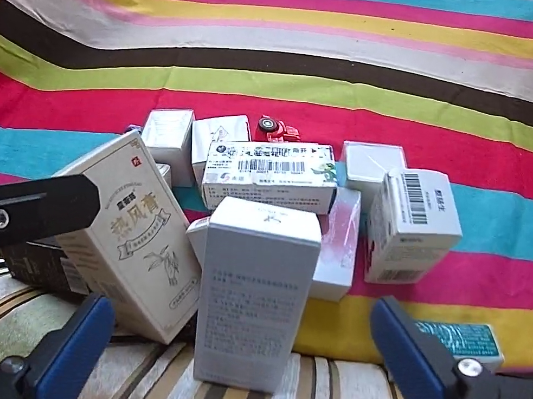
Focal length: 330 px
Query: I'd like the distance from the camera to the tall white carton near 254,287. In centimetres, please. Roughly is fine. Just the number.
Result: 12
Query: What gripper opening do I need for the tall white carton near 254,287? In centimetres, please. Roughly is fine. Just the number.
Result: 4
